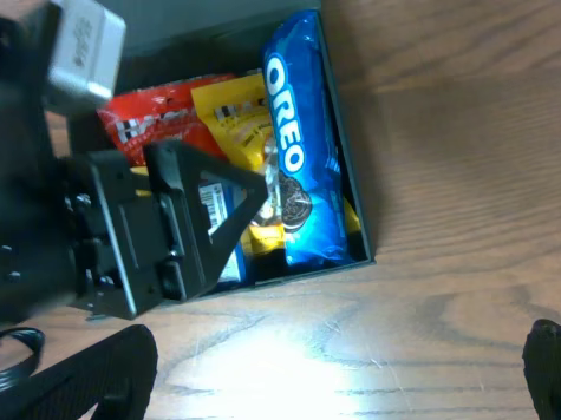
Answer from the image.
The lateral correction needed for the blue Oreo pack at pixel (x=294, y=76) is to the left.
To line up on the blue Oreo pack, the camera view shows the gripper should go up.
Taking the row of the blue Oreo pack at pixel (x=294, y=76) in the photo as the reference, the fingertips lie below it.
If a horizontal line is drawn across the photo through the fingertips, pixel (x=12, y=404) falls below it.
